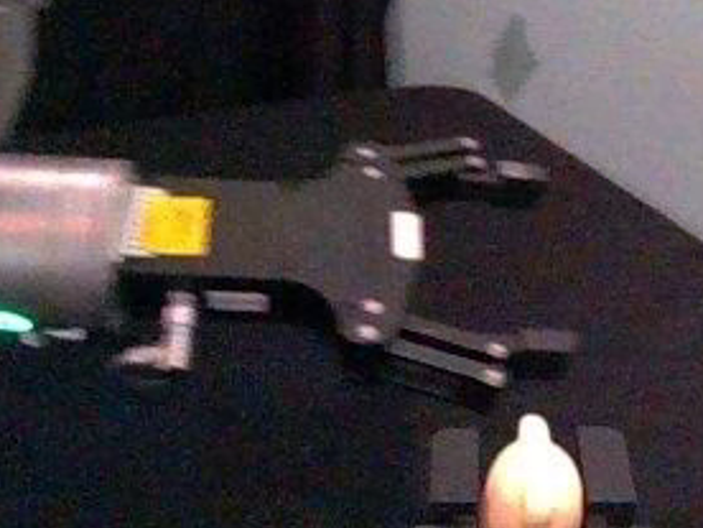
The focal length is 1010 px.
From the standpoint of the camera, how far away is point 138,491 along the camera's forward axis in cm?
43.8

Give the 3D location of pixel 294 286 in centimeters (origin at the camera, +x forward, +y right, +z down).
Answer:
(32.9, -1.7, 0.7)

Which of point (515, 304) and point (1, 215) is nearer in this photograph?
point (1, 215)

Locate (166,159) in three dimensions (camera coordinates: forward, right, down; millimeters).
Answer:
(740, -131, -76)

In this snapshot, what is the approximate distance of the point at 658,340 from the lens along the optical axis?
20.41 inches

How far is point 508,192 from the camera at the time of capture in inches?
14.58

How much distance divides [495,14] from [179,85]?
1.090 ft

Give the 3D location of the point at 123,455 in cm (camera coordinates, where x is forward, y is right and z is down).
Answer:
(45.8, -9.6, 8.0)

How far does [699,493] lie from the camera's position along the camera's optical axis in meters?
0.424

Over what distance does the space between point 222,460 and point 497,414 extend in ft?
0.411

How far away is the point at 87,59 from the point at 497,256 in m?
0.496

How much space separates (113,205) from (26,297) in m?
0.038

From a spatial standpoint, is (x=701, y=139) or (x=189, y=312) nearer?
(x=189, y=312)

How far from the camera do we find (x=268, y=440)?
0.463 meters

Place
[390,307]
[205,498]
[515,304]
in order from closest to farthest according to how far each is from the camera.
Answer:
[390,307], [205,498], [515,304]

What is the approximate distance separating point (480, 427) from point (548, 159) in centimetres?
30.2

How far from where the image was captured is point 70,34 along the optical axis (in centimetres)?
91.3

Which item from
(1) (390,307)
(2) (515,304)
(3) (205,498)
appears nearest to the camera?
(1) (390,307)

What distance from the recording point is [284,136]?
76.4 cm

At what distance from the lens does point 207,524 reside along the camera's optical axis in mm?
420

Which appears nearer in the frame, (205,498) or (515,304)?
(205,498)

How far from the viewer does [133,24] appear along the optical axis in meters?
0.929

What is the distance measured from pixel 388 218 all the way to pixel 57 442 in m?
0.204
